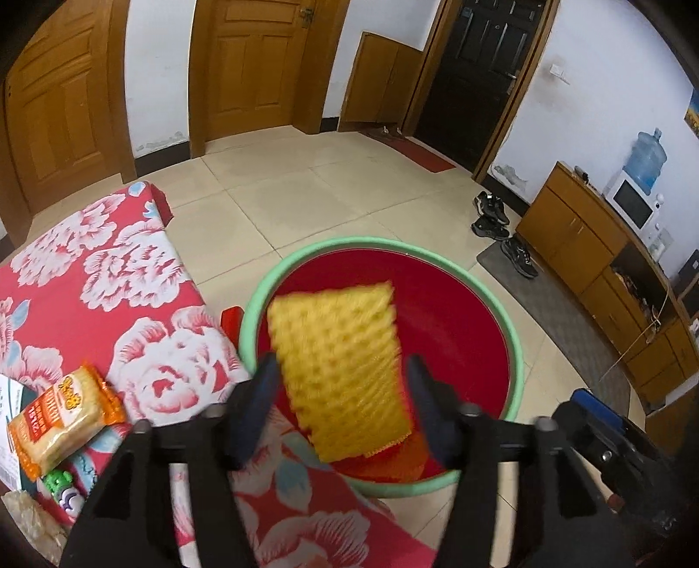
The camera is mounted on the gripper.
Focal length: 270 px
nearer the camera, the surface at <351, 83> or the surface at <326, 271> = surface at <326, 271>
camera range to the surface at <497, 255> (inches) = 49.2
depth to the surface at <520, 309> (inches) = 41.4
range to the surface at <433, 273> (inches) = 11.2
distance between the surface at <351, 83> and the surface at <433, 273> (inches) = 78.4
